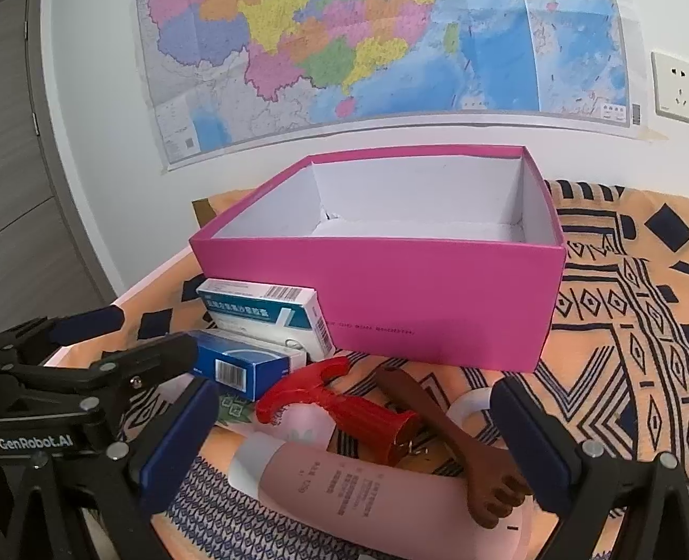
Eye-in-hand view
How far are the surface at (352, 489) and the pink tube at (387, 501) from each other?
0.7 inches
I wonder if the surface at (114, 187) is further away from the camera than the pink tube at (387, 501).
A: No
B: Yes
B
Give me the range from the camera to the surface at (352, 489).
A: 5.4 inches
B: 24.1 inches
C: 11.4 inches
A
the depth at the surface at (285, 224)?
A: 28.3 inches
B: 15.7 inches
B
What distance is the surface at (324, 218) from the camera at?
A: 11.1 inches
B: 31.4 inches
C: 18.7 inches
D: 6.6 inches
C
